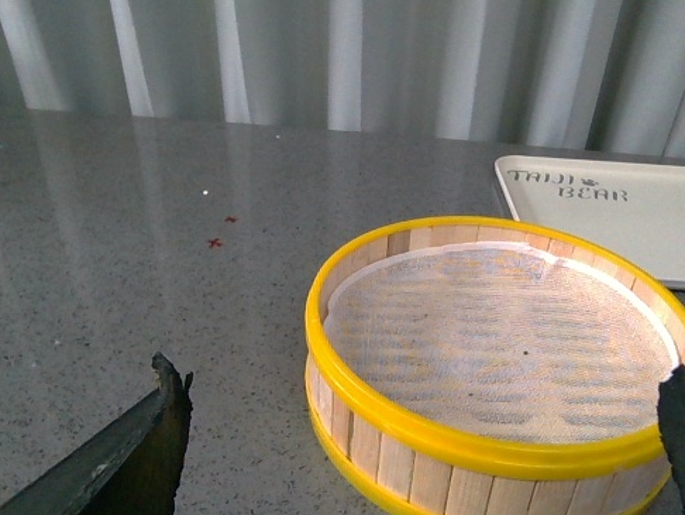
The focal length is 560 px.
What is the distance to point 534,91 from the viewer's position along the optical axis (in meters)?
0.74

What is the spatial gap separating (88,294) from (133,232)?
10.2 centimetres

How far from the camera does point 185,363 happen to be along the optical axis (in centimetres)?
36.6

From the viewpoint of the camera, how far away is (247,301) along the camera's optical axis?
42.7 centimetres

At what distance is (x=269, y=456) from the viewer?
0.30 m

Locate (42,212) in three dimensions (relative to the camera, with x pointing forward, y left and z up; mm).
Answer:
(550, 285, 43)

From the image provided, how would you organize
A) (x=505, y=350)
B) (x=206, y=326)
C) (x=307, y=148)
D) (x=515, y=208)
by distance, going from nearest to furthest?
(x=505, y=350)
(x=206, y=326)
(x=515, y=208)
(x=307, y=148)

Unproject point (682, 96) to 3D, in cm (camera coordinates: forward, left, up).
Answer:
(69.3, -42.9, 20.3)

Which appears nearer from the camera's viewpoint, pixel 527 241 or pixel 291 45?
pixel 527 241

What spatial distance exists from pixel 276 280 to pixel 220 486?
19.4 centimetres

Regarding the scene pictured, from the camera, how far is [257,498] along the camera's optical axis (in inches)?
10.98

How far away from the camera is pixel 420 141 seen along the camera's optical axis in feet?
2.48

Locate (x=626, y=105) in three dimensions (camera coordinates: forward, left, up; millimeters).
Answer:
(726, -373, 200)

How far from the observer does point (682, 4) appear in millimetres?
633

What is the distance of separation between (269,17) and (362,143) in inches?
7.68

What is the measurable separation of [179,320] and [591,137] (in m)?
0.64

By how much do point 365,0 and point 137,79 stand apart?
329 millimetres

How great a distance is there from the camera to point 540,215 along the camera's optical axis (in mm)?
575

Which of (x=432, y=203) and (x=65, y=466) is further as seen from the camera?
(x=432, y=203)

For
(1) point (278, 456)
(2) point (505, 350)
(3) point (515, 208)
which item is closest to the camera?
(1) point (278, 456)

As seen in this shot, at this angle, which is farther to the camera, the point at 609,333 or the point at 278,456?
the point at 609,333

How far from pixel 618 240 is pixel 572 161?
185mm

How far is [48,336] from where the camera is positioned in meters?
0.39
